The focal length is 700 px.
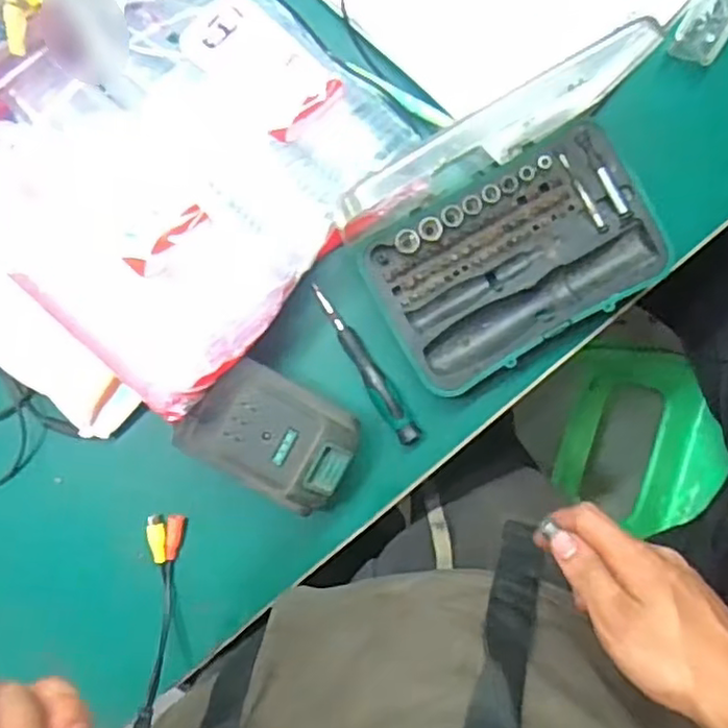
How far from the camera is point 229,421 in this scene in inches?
17.80

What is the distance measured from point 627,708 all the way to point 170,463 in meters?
0.34

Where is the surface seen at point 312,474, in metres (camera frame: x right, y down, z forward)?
(-0.034, 0.071, 0.453)

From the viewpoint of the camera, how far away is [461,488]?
66.0 centimetres

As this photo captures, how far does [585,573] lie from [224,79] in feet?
1.20

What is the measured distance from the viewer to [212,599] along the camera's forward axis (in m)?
0.51

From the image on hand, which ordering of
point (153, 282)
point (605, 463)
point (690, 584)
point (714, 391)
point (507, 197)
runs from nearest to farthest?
point (690, 584) → point (153, 282) → point (507, 197) → point (714, 391) → point (605, 463)

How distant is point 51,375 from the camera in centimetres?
46.8

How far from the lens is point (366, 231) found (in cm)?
48.5

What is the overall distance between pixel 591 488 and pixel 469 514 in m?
0.74

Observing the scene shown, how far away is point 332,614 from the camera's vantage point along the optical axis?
46.4 centimetres

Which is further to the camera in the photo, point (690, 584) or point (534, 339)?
point (534, 339)

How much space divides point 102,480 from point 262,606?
0.486 ft

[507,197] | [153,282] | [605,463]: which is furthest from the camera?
[605,463]

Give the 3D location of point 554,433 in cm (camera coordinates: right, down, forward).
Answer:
(33.1, 12.1, 121.4)

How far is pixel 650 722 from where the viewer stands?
1.326 feet

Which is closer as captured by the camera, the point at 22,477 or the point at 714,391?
the point at 22,477

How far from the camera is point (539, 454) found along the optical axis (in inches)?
47.91

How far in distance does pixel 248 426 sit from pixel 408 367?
0.13 meters

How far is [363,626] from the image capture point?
1.468 feet

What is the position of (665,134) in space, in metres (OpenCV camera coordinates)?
(0.231, -0.176, 0.535)

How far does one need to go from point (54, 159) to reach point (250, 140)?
122mm
